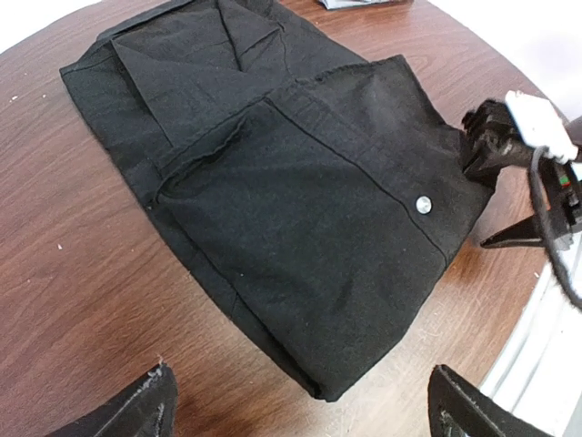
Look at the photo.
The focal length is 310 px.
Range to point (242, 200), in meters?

About 0.207 m.

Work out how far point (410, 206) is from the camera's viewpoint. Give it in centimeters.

About 21.8 cm.

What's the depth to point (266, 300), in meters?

About 0.186 m.

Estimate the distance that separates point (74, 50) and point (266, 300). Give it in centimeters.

About 39.4 cm.

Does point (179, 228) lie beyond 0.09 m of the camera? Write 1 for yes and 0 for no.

1

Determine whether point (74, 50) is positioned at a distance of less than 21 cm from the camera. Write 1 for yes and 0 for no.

0

